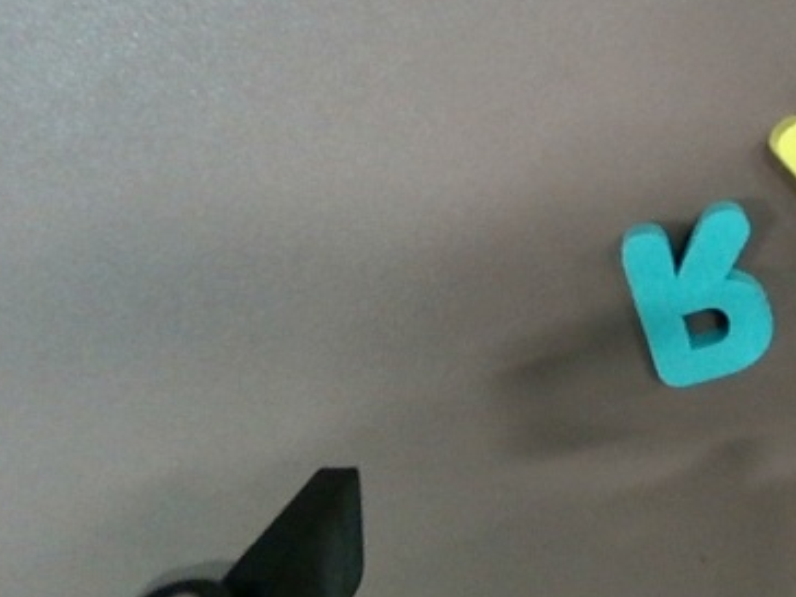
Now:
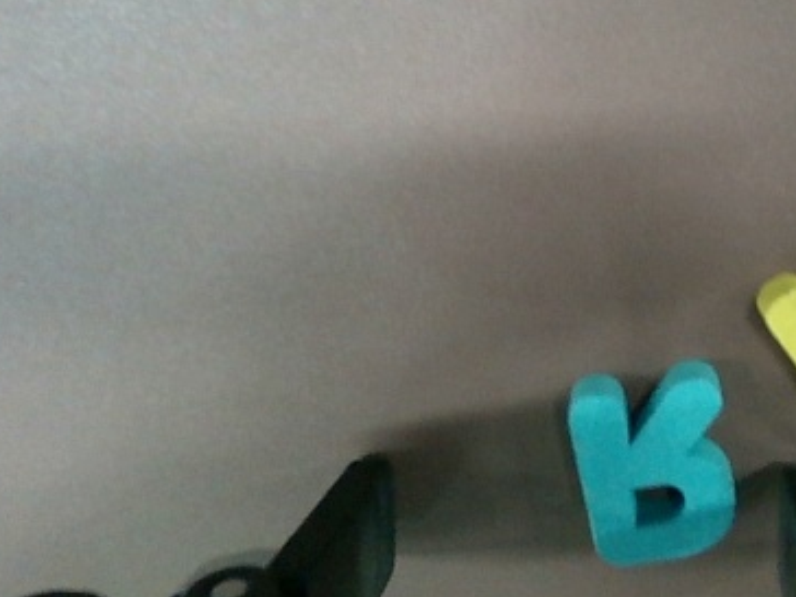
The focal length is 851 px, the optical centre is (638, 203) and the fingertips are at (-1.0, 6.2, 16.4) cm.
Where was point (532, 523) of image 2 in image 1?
[599, 356]
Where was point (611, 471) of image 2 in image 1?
[663, 302]
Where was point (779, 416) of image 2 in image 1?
out of view
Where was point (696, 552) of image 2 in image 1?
[745, 366]
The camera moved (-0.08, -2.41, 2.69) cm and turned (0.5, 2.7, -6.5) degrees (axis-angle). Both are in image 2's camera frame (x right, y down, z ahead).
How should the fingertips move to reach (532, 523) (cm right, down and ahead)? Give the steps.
Same point in image 1: (599, 356)
Lens distortion: small
With the camera's turn undone = (599, 356) rotated by (-0.5, -2.7, 6.5) degrees = (541, 357)
Shift in y = 357 − 523 = -166 px
Pixels from centre = 357 − 203 = 154 px
Depth = (focal length × move down − pixels from centre × move ahead) ÷ shift = (851 × (-2.41) − 154 × 2.69) ÷ (-166) = (-2050.91 − 414.26) ÷ (-166) = -2465.17 ÷ (-166) = 14.9 cm
Right of the camera = (x − centre x) × depth ÷ focal length = (532 − 638) × 14.9 ÷ 851 = -1.9 cm
Down from the camera = (y − centre y) × depth ÷ focal length = (523 − 203) × 14.9 ÷ 851 = 5.6 cm
Offset = (right, down, depth) − fingertips = (-1.9, 5.6, 14.9) − (-1.0, 6.2, 16.4) = (-0.9, -0.6, -1.5) cm
Is that point where the fingertips would close? yes
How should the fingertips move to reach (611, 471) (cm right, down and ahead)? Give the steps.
Same point in image 1: (663, 302)
Lens distortion: small
With the camera's turn undone = (663, 302) rotated by (-0.5, -2.7, 6.5) degrees = (611, 309)
Shift in y = 309 − 471 = -162 px
Pixels from centre = 309 − 203 = 106 px
Depth = (focal length × move down − pixels from centre × move ahead) ÷ shift = (851 × (-2.41) − 106 × 2.69) ÷ (-162) = (-2050.91 − 285.14) ÷ (-162) = -2336.05 ÷ (-162) = 14.4 cm
Right of the camera = (x − centre x) × depth ÷ focal length = (611 − 638) × 14.4 ÷ 851 = -0.5 cm
Down from the camera = (y − centre y) × depth ÷ focal length = (471 − 203) × 14.4 ÷ 851 = 4.5 cm
Offset = (right, down, depth) − fingertips = (-0.5, 4.5, 14.4) − (-1.0, 6.2, 16.4) = (0.5, -1.7, -2.0) cm
Is that point where the fingertips would close? no
